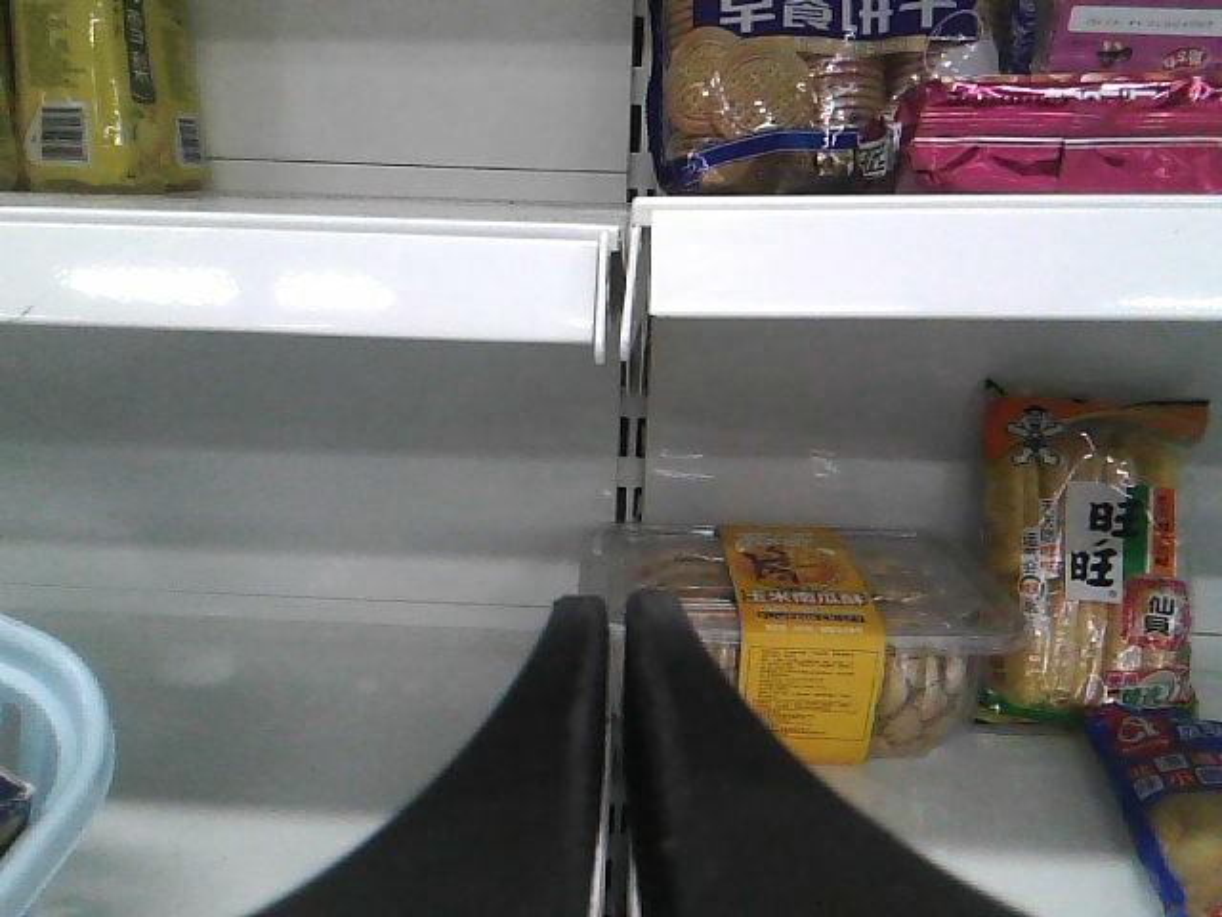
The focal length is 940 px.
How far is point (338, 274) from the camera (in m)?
0.259
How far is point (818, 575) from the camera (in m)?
0.538
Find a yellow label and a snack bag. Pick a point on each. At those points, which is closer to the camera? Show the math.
Yellow label: pixel (812, 654), depth ≈ 48.4 cm
Snack bag: pixel (1079, 472), depth ≈ 56.5 cm
Depths: 48.4 < 56.5
Answer: yellow label
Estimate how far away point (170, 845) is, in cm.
45.6
